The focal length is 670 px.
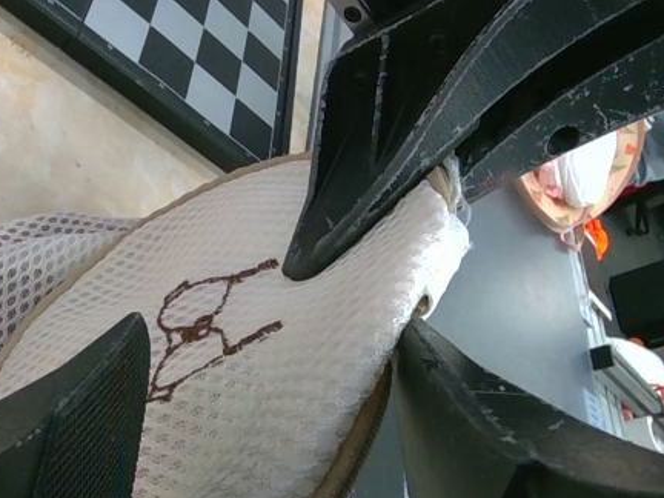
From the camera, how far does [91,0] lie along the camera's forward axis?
13.73 inches

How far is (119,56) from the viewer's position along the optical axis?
0.349 metres

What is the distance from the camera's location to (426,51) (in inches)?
7.77

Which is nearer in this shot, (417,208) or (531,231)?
(417,208)

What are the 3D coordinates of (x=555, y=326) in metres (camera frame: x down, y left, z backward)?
(0.090, -0.256, -0.795)

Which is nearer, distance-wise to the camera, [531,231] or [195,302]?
[195,302]

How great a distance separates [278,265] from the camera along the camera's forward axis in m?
0.181

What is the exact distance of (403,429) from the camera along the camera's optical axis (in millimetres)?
138

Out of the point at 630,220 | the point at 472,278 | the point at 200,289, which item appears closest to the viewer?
the point at 200,289

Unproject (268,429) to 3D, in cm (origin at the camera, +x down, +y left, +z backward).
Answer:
(3.8, 1.4, -13.8)

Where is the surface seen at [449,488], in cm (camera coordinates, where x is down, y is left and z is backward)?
(3.6, -1.7, -10.2)

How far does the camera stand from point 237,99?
0.426 m

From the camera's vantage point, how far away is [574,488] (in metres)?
0.063

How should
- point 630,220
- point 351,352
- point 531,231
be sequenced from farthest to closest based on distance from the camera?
point 630,220, point 531,231, point 351,352

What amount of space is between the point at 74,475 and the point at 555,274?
84.2 cm

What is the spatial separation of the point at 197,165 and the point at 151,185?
45 mm

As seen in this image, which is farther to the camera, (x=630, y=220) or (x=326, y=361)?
(x=630, y=220)

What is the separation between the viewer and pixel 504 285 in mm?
718

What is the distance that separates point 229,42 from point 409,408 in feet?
1.193

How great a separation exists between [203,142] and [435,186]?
25.0 centimetres

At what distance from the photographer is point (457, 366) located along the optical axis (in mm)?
112

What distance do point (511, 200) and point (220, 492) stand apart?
75.4 cm

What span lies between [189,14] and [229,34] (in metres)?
0.035
